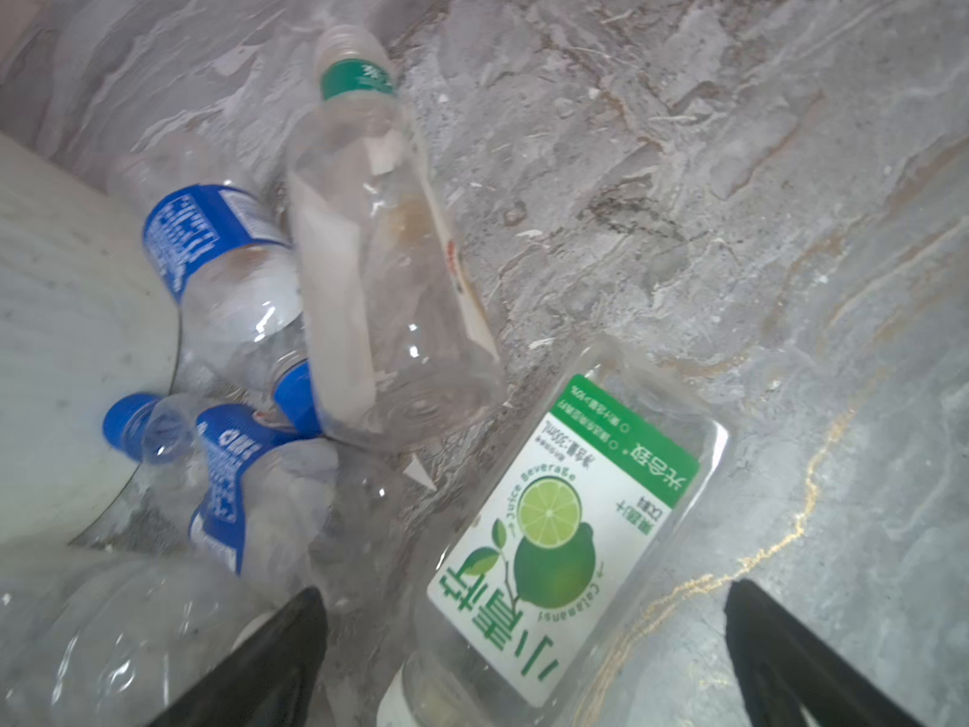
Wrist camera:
If a person described the white cap near (x=393, y=700) as being to the left of the blue-capped bottle near (x=220, y=253) here, did they make an error?
Yes.
Rotate the picture 90 degrees anticlockwise: which edge, top or bottom, is the blue-capped bottle near (x=220, y=253) now closer to?
Bottom.
Scanning upward from the bottom edge of the image, which of the blue-capped bottle near (x=220, y=253) or the white cap near (x=393, y=700) do you hit last?
The blue-capped bottle.
